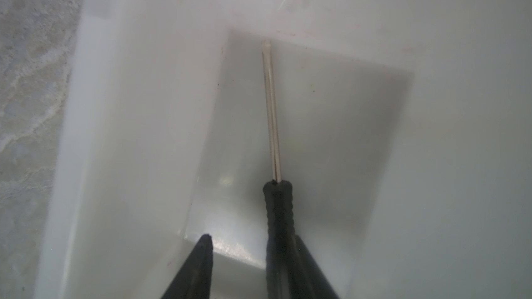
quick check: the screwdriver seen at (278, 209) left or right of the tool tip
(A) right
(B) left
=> (A) right
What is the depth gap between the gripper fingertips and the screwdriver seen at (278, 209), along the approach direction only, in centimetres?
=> 1.4 cm
